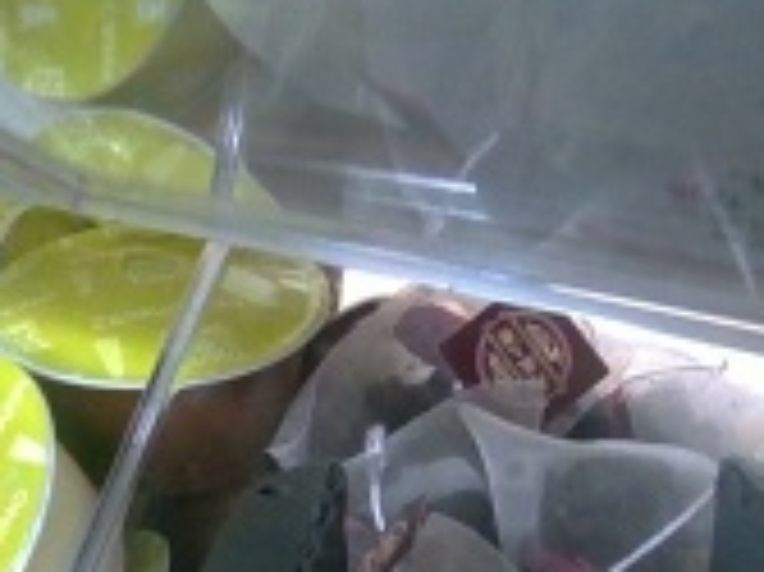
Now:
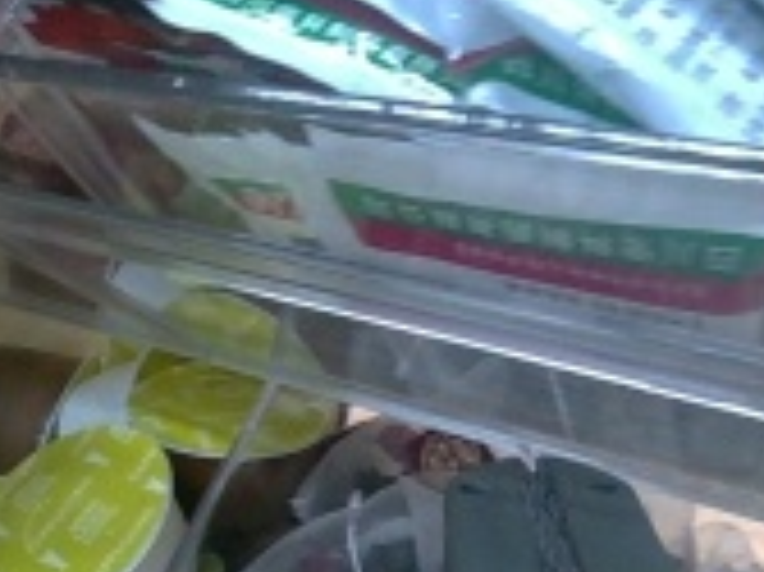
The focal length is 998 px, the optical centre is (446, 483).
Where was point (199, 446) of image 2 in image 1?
[103, 370]
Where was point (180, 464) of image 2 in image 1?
[73, 404]
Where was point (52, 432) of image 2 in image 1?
out of view
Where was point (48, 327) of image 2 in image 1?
out of view
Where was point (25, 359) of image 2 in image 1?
out of view
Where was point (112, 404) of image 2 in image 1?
out of view
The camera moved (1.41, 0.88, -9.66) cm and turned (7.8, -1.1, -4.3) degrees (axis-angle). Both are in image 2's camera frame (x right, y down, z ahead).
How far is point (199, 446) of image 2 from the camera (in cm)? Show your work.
In image 1: (103, 370)
Lens distortion: small
Corrected for the turn = (103, 370) rotated by (-7.8, 1.1, 4.3) degrees = (131, 482)
Disparity in x = 131 − 199 = -68 px
Pixels from centre = 131 − 446 = -315 px
Depth = (focal length × move right − pixels from centre × move ahead) / disparity = (998 × 1.41 − (-315) × (-9.66)) / (-68) = (1407.18 − 3042.9) / (-68) = -1635.72 / (-68) = 24.1 cm
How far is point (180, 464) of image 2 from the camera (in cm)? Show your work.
In image 1: (73, 404)
Lens distortion: small
Corrected for the turn = (73, 404) rotated by (-7.8, 1.1, 4.3) degrees = (98, 513)
Disparity in x = 98 − 180 = -82 px
Pixels from centre = 98 − 446 = -348 px
Depth = (focal length × move right − pixels from centre × move ahead) / disparity = (998 × 1.41 − (-348) × (-9.66)) / (-82) = (1407.18 − 3361.68) / (-82) = -1954.5 / (-82) = 23.8 cm
